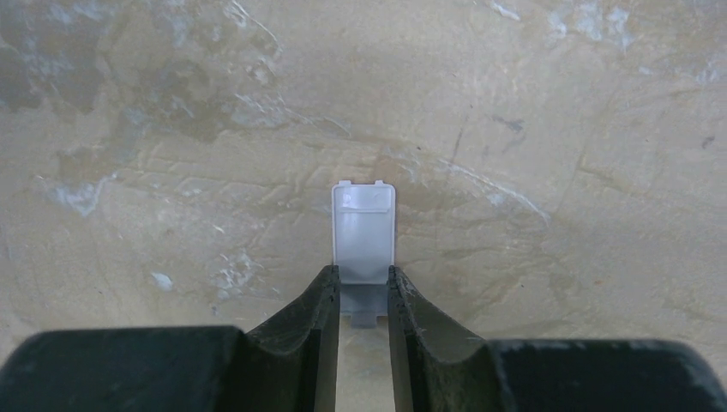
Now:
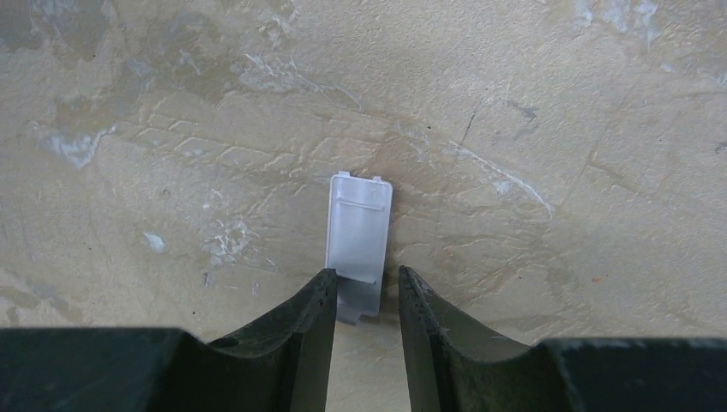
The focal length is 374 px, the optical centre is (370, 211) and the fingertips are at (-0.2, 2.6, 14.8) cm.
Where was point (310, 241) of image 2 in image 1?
[313, 267]
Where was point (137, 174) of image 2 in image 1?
[141, 217]
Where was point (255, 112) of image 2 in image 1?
[249, 148]
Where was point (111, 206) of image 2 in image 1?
[118, 250]
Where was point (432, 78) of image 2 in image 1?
[417, 101]
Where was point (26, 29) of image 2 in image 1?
[25, 90]
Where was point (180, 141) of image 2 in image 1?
[179, 182]
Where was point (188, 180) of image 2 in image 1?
[190, 219]
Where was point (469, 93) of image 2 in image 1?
[454, 112]
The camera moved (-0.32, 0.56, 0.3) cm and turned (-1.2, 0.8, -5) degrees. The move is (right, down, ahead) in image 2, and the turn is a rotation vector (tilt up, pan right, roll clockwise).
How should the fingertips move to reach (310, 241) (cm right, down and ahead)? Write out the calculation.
Same point in image 1: (313, 267)
Lens distortion: small
With the camera's turn undone = (313, 267) rotated by (1.2, -0.8, 5) degrees = (303, 254)
Parallax in y = 254 − 241 = 13 px
Pixels from centre = 254 − 211 = 43 px
Depth = (focal length × move down − pixels from centre × move ahead) / parallax = (374 × 0.56 − 43 × 0.3) / 13 = (209.44 − 12.9) / 13 = 196.54 / 13 = 15.1 cm
Right of the camera = (x − centre x) × depth / focal length = (310 − 370) × 15.1 / 374 = -2.4 cm
Down from the camera = (y − centre y) × depth / focal length = (241 − 211) × 15.1 / 374 = 1.2 cm
Offset = (right, down, depth) − fingertips = (-2.4, 1.2, 15.1) − (-0.2, 2.6, 14.8) = (-2.2, -1.4, 0.3) cm
Would the fingertips close on that exact spot? maybe
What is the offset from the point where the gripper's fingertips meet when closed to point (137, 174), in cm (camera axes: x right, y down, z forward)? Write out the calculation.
Same point in image 1: (141, 217)
Lens distortion: small
With the camera's turn undone = (141, 217) rotated by (1.2, -0.8, 5) degrees = (134, 189)
Parallax in y = 189 − 174 = 15 px
Pixels from centre = 189 − 211 = -22 px
Depth = (focal length × move down − pixels from centre × move ahead) / parallax = (374 × 0.56 − (-22) × 0.3) / 15 = (209.44 − (-6.6)) / 15 = 216.04 / 15 = 14.4 cm
Right of the camera = (x − centre x) × depth / focal length = (137 − 370) × 14.4 / 374 = -9.0 cm
Down from the camera = (y − centre y) × depth / focal length = (174 − 211) × 14.4 / 374 = -1.4 cm
Offset = (right, down, depth) − fingertips = (-9.0, -1.4, 14.4) − (-0.2, 2.6, 14.8) = (-8.8, -4.0, -0.4) cm
Would the fingertips close on that exact spot? no
